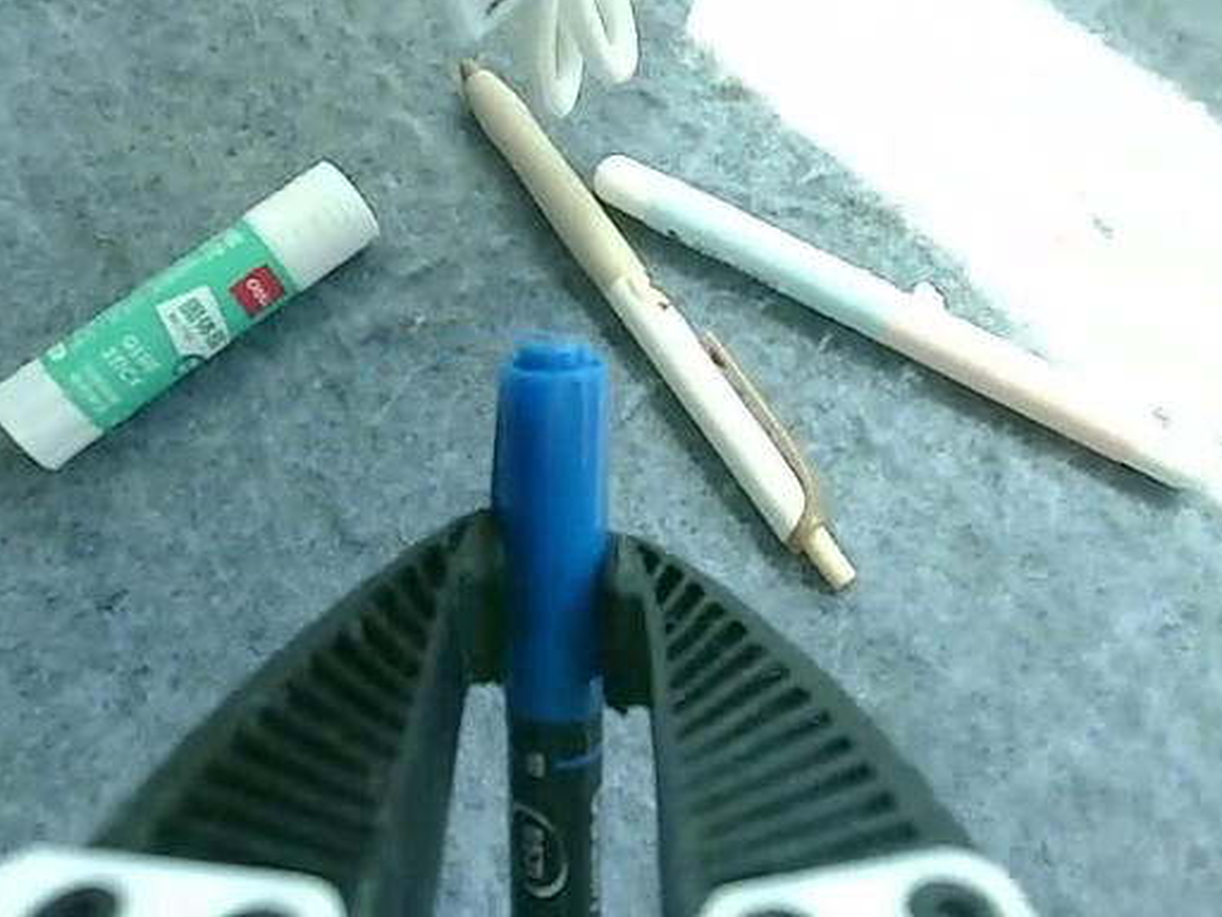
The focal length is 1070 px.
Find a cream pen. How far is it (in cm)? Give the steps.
Location: (647, 321)
Edges: (477, 65), (850, 579)
Size in the image = sqrt((850 - 477)^2 + (579 - 65)^2) = 635 px
True size ≈ 13.9 cm
Depth = focal length * true size / size in the image = 1070 * 13.9 / 635 = 23.4 cm
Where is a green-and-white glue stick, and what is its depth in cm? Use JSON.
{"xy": [184, 316], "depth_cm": 21.0}
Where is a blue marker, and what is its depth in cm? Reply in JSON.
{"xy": [550, 464], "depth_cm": 11.8}
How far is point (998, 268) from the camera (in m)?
0.243
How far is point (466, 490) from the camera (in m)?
0.217
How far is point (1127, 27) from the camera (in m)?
0.274
